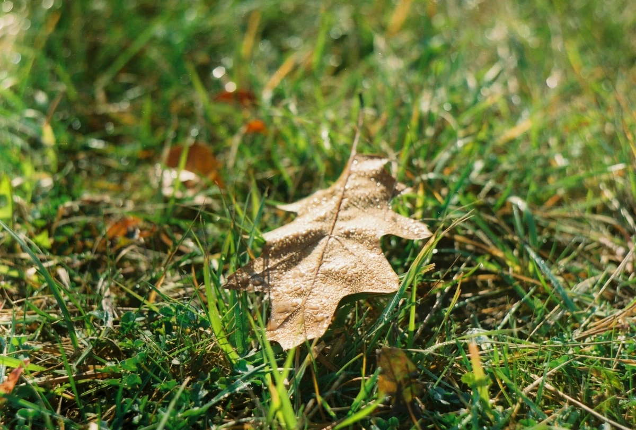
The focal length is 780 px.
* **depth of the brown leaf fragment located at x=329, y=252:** 357 millimeters.
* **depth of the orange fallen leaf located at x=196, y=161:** 462 millimeters.
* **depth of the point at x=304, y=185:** 454 millimeters.
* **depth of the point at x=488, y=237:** 405 millimeters.
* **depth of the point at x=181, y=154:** 469 millimeters.
